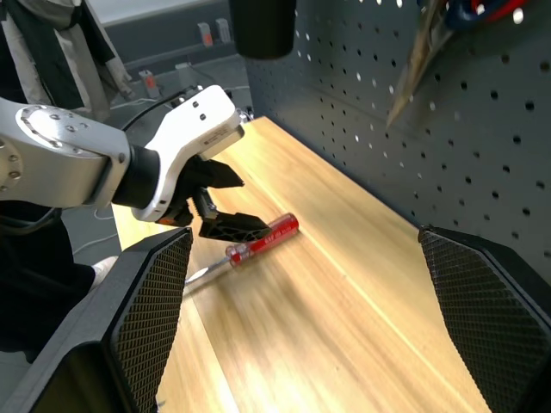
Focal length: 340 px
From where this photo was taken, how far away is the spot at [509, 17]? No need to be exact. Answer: Estimated at 20 cm.
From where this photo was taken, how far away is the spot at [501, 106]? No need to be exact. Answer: Estimated at 23 cm.
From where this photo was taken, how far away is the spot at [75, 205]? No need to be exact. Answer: Estimated at 23 cm.
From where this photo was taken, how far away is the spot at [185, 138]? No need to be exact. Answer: Estimated at 24 cm.
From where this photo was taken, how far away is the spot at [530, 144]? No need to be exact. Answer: Estimated at 22 cm.
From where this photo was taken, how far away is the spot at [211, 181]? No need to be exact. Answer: Estimated at 28 cm.
